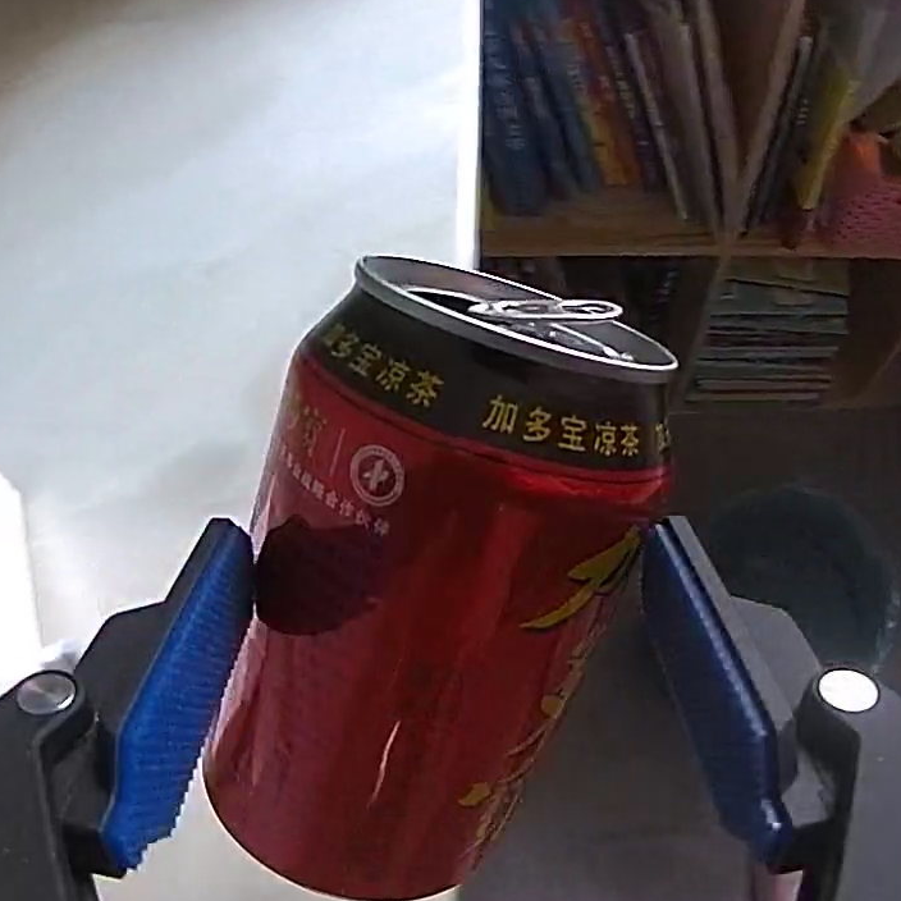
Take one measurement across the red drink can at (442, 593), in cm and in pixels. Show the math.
True span ~ 5.3 cm
Opposite edges: (256, 548), (601, 632)
Span in pixels = sqrt((601 - 256)**2 + (632 - 548)**2) = 355 px
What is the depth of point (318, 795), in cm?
10.5
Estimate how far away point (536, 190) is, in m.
0.79
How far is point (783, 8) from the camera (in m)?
0.53
